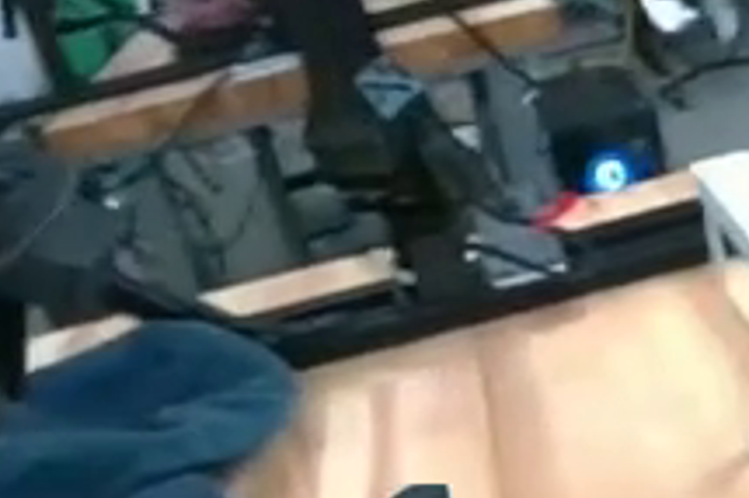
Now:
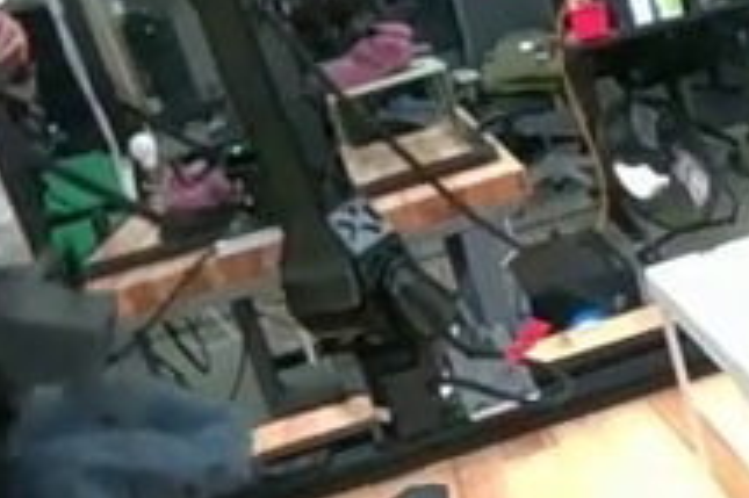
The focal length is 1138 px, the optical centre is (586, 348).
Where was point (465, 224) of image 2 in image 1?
[486, 60]
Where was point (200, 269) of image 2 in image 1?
[215, 93]
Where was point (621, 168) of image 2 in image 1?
[649, 0]
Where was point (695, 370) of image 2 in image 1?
[732, 256]
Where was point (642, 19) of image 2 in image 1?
out of view
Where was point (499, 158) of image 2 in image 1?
out of view
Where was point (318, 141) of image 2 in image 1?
out of view
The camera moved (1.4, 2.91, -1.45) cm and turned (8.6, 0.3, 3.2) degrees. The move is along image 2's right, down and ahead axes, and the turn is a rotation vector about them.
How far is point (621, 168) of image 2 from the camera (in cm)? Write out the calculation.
Match in image 1: (649, 0)
Lens distortion: small
With the camera's turn undone = (649, 0) rotated by (-8.6, -0.3, -3.2) degrees = (627, 177)
Parallax in y = 177 - 168 = 9 px, too small to triangulate
Estimated depth ≈ 435.5 cm
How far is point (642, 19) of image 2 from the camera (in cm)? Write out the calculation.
Match in image 1: out of view, so can't triangulate
Estimated depth ≈ 452.1 cm
